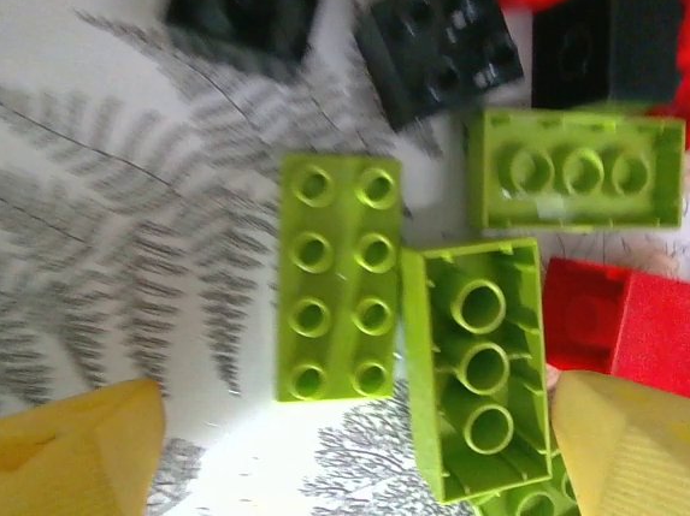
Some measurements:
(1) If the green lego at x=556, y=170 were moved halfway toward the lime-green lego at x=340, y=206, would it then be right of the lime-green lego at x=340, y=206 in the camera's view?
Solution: Yes
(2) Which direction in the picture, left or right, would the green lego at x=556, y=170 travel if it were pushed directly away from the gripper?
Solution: Right
